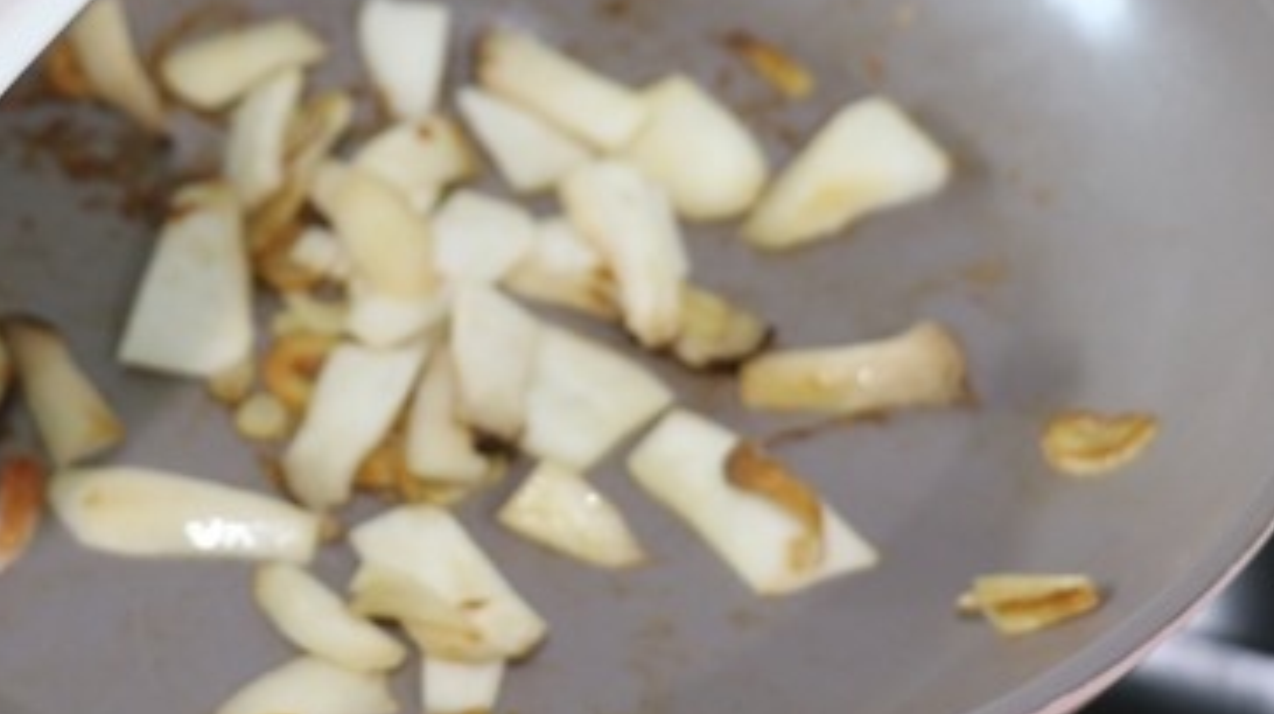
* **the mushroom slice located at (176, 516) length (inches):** 1.7
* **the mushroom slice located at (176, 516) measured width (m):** 0.013
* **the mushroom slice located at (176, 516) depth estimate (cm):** 73.2
